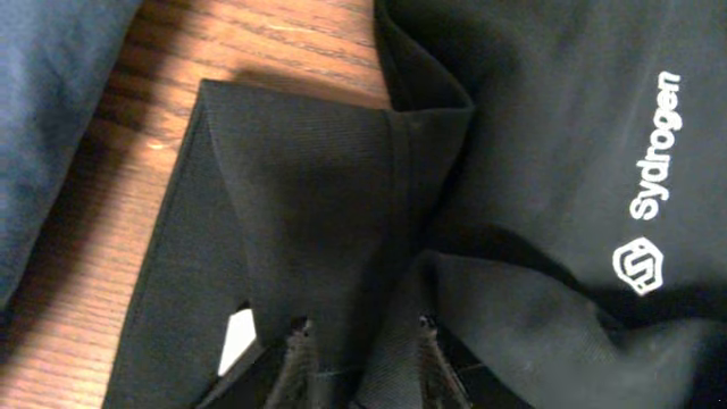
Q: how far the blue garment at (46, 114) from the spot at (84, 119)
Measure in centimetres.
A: 1.1 cm
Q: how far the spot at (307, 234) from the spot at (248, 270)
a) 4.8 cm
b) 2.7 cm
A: b) 2.7 cm
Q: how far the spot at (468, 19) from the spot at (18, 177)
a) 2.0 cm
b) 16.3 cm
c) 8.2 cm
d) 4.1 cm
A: b) 16.3 cm
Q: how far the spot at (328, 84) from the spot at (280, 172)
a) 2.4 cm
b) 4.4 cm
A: b) 4.4 cm
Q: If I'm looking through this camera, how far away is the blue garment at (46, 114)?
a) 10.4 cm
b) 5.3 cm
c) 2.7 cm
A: a) 10.4 cm
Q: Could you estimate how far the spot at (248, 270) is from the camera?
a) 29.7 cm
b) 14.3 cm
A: b) 14.3 cm
